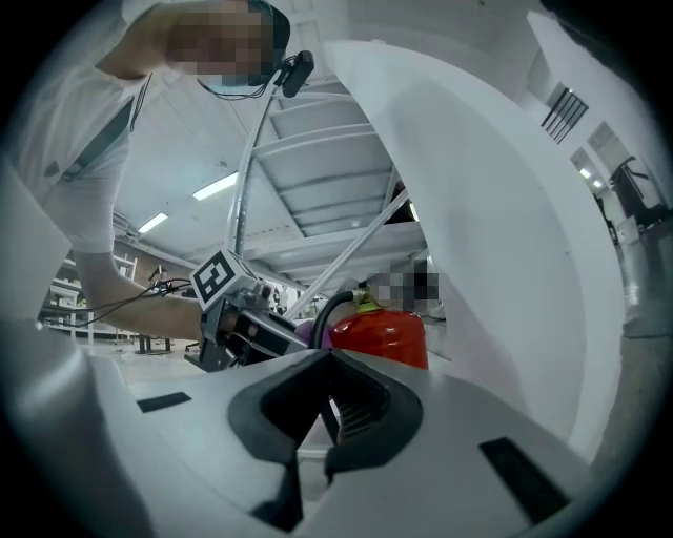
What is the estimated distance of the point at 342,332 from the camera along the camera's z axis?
186 millimetres

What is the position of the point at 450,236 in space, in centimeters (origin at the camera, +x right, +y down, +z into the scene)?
(16.6, -4.6, 19.7)

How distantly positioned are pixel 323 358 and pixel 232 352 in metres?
0.136

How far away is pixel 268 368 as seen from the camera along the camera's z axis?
0.249ft

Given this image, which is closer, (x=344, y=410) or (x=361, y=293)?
(x=344, y=410)

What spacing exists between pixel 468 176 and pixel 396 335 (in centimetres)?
20.1

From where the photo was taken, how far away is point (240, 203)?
388 millimetres

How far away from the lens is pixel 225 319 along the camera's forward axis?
152mm

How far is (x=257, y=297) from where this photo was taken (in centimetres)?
19.1

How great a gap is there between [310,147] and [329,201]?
343 millimetres

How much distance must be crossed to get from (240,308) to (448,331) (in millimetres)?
310

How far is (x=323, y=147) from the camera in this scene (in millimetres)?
512

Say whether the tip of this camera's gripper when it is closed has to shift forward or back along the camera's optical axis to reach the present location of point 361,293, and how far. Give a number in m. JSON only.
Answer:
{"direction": "forward", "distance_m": 0.106}

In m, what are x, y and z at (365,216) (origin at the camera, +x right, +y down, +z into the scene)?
(0.206, -0.347, 1.027)

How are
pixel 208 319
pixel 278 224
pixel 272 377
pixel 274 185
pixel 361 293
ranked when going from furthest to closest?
pixel 278 224, pixel 274 185, pixel 361 293, pixel 208 319, pixel 272 377

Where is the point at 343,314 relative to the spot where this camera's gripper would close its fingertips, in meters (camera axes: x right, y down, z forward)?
(0.019, 0.014, 0.117)

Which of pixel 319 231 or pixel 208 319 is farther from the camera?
pixel 319 231

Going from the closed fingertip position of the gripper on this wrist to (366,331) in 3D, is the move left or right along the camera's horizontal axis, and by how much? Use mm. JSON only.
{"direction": "right", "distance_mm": 43}

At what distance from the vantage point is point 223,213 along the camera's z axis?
299.6 centimetres

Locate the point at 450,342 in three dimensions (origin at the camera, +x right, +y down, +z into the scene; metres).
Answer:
(0.193, 0.122, 0.216)

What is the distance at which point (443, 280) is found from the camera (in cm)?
23.1

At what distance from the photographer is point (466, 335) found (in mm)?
177

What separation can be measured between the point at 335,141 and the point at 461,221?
0.546 meters

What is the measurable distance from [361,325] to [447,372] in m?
0.429

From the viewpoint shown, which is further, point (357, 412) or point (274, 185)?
point (274, 185)

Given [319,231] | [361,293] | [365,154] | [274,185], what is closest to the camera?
[361,293]

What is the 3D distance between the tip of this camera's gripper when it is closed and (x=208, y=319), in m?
0.138
